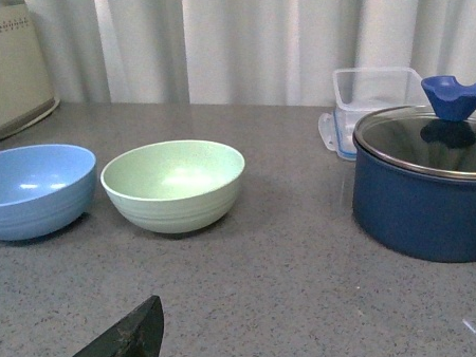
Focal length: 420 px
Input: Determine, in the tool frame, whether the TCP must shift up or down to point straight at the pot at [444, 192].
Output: Down
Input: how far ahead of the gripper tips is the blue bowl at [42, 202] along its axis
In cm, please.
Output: 23.5cm
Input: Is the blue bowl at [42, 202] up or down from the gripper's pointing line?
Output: Down
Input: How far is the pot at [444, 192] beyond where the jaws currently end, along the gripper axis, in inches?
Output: 8.4in
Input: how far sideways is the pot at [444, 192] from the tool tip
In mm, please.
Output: 108mm right
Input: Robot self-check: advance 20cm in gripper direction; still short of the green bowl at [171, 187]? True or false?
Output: True
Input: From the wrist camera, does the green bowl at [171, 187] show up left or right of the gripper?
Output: Left
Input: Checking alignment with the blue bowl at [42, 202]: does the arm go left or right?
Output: Left
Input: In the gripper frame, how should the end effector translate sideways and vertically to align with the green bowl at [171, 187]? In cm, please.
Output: 14.2cm left and 13.7cm down
